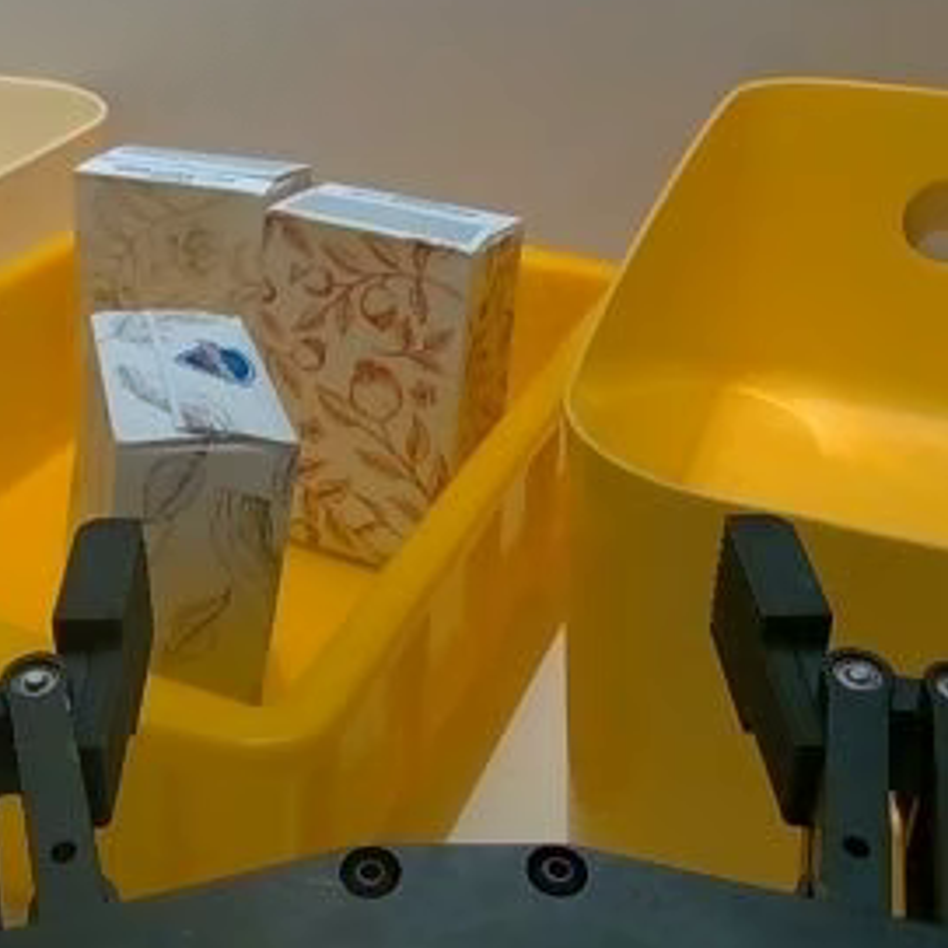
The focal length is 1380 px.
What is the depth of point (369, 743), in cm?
26.1
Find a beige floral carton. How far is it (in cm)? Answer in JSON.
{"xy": [390, 295], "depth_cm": 36.2}
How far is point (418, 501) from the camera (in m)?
0.38
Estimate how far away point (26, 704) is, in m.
0.15
